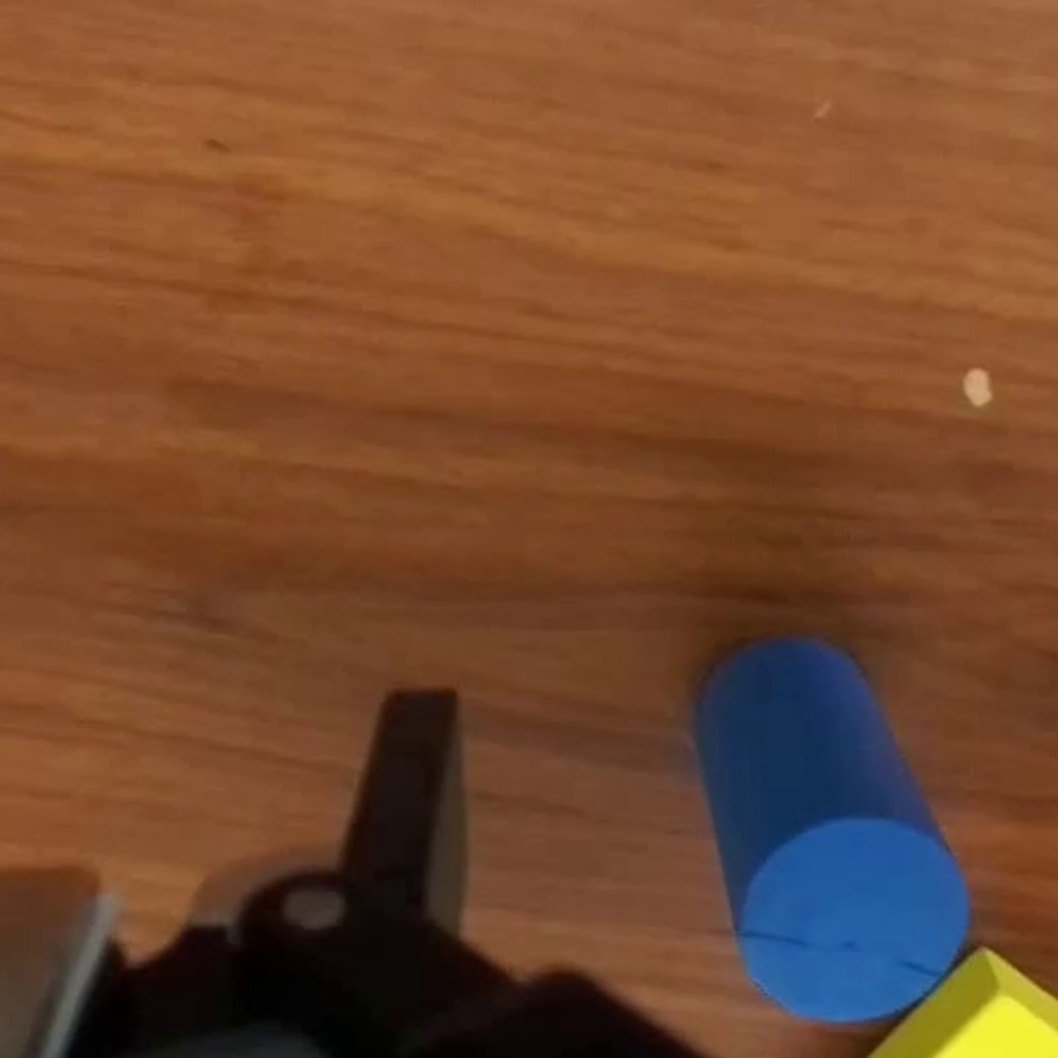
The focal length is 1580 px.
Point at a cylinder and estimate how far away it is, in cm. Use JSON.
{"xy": [845, 884], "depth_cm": 20.6}
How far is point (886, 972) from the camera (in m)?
0.211
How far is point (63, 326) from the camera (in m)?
0.236
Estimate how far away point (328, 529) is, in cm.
24.7
